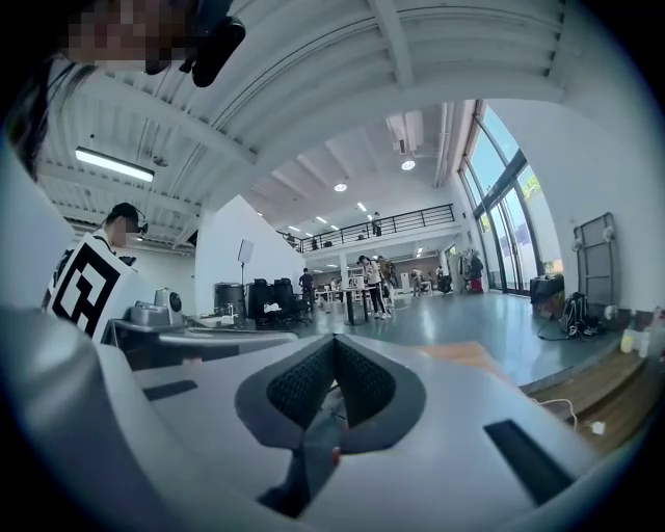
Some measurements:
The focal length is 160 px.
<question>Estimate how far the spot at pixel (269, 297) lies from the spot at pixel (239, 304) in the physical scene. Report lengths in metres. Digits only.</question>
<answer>0.739</answer>
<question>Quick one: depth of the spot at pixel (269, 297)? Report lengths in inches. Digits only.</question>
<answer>133.7</answer>
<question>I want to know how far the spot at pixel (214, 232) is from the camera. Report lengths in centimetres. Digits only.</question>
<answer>264.6</answer>
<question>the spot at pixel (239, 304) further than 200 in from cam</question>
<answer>no</answer>
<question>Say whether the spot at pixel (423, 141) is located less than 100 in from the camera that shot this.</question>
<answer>no</answer>
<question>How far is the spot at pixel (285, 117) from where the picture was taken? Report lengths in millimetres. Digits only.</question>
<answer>1325</answer>
